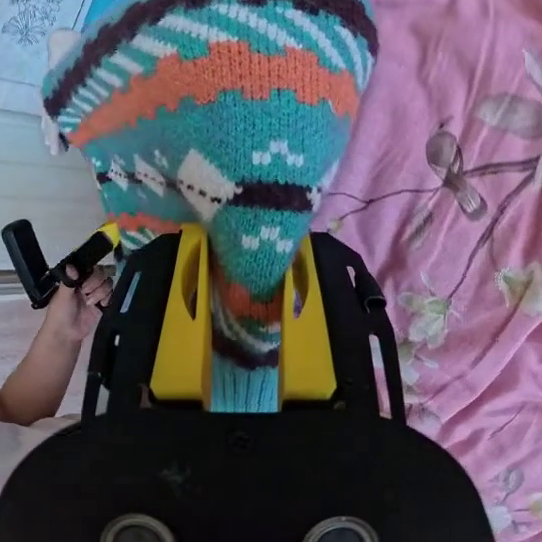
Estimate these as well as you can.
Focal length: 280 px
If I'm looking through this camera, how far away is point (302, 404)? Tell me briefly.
The range from the camera to point (302, 404) is 0.065 meters.

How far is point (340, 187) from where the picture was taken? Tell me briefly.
The estimated depth of point (340, 187) from the camera is 0.193 meters.

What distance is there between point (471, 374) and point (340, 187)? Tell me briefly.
The segment joining point (471, 374) and point (340, 187) has a length of 0.153 meters.

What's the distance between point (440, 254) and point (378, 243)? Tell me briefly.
Between point (440, 254) and point (378, 243), the distance is 0.043 meters.

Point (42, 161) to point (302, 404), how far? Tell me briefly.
Going straight from point (42, 161) to point (302, 404) covers 1.464 meters.

